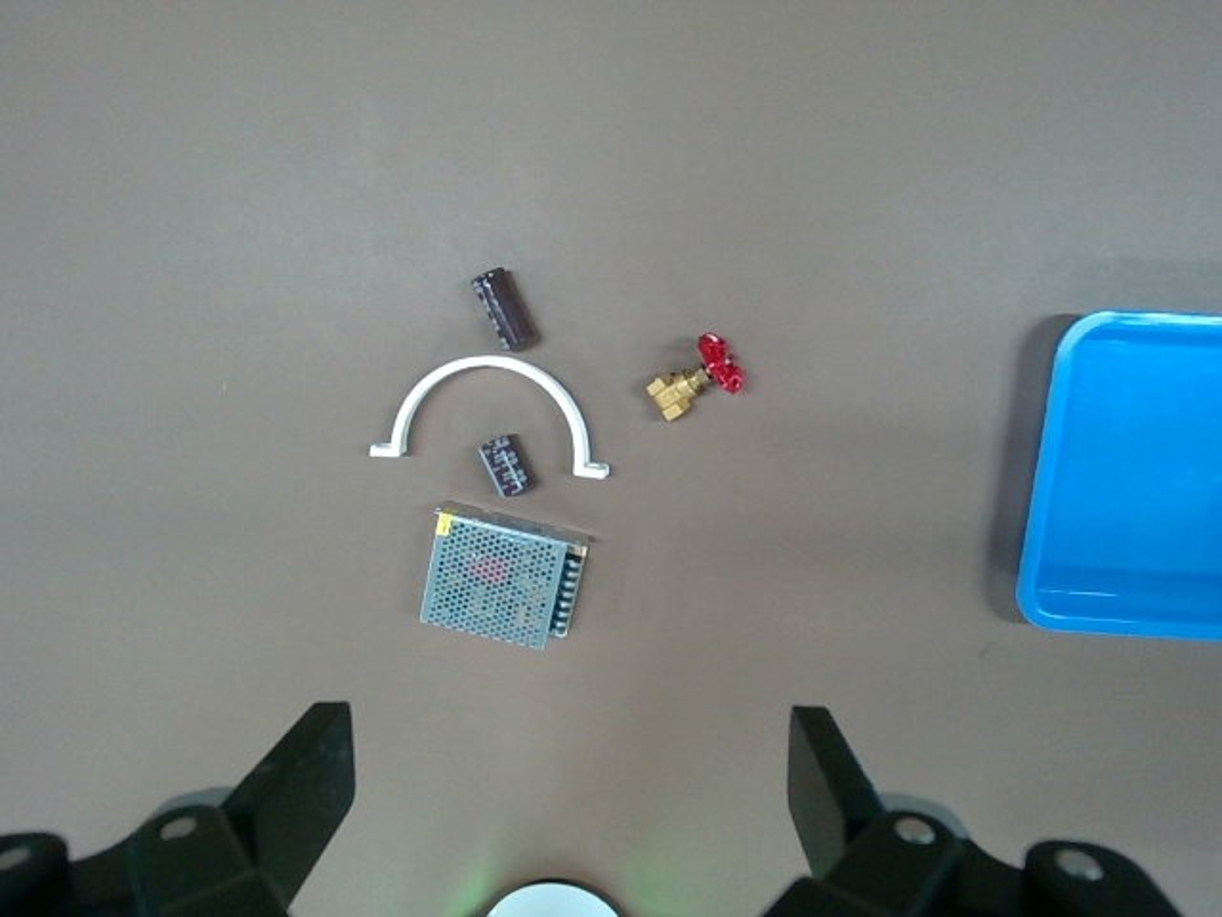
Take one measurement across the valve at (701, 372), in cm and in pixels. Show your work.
Physical size ≈ 7.2 cm
Opposite edges: (653, 399), (732, 356)
Size in the image = √((732 − 653)² + (399 − 356)²) = 90 px
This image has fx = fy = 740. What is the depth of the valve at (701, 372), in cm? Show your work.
Distance = focal length × physical size ÷ size in the image = 740 × 7.2 ÷ 90 = 59.2 cm
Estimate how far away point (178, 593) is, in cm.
67.3
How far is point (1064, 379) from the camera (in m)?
0.572
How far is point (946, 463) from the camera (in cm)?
62.2
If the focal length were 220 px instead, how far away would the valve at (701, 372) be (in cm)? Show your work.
Distance = focal length × physical size ÷ size in the image = 220 × 7.2 ÷ 90 = 17.6 cm
